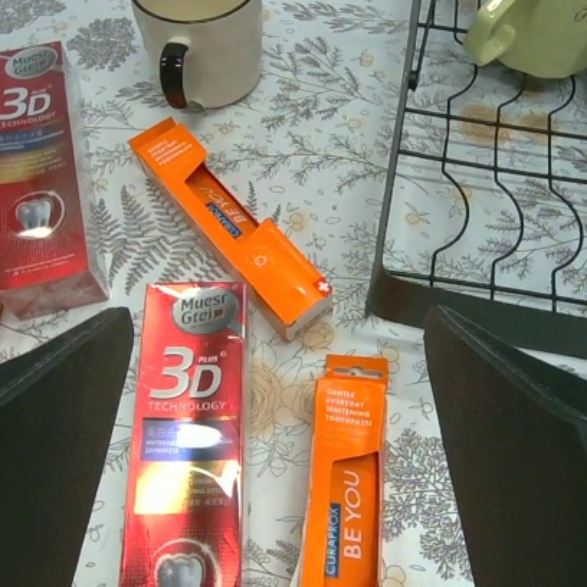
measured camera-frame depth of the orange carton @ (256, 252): 330 mm
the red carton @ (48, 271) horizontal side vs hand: left
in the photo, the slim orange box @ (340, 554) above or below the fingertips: below
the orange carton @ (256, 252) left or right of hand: left
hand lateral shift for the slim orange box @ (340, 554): right 29 mm
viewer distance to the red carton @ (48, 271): 320 mm
